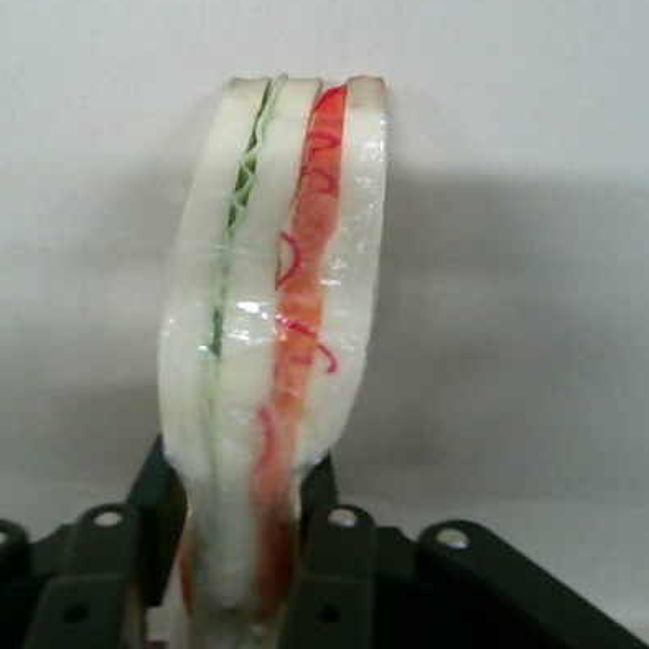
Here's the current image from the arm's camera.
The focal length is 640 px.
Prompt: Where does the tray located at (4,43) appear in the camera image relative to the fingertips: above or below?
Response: above

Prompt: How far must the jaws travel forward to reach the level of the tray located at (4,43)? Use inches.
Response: 1.7 in

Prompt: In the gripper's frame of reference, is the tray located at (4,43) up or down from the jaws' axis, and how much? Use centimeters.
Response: 11.1 cm up

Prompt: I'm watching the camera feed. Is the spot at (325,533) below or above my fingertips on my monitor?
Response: below

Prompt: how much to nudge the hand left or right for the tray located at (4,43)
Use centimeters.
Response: 7.3 cm left

